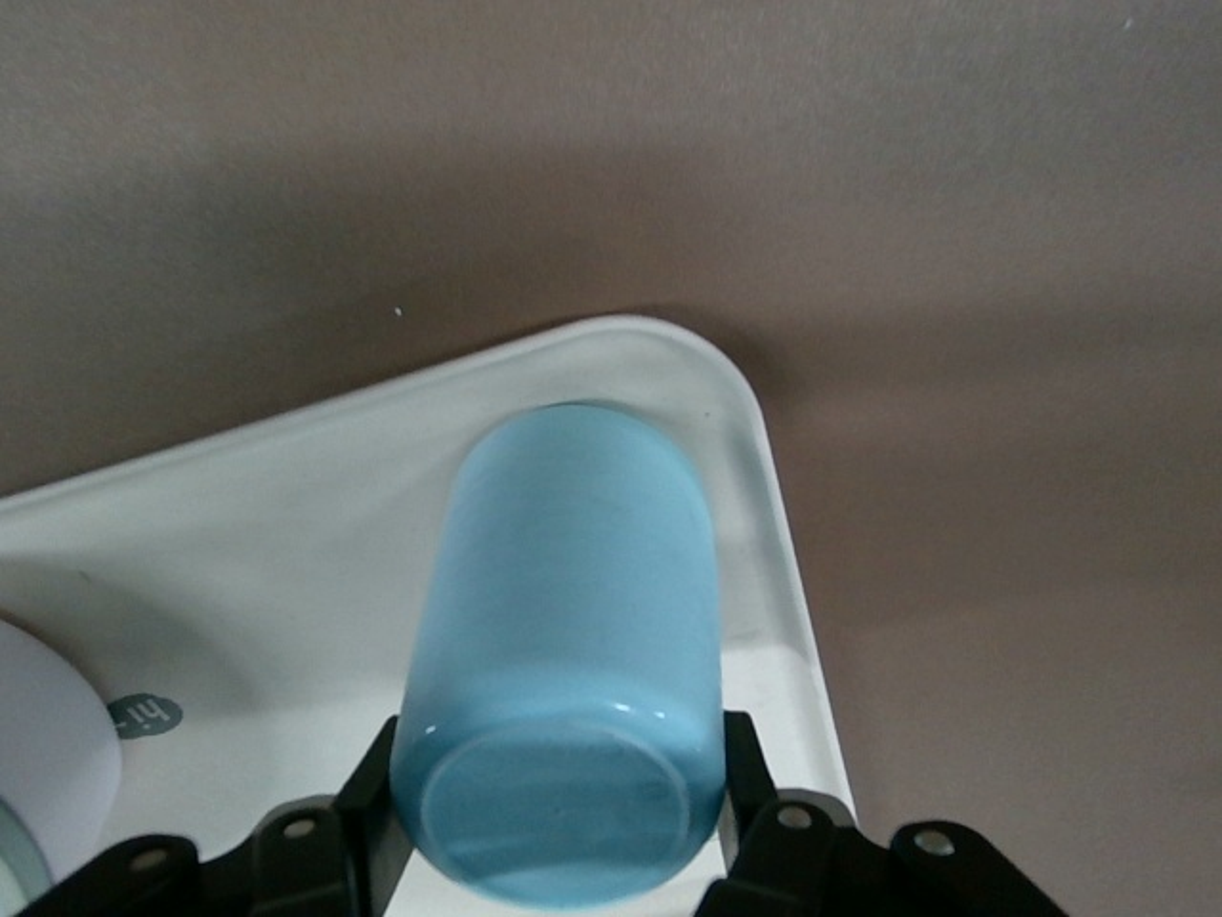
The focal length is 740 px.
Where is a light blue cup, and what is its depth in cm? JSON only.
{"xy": [558, 765], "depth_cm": 12.1}
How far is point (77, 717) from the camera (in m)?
0.202
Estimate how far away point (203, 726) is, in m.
0.223
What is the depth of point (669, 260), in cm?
16.9
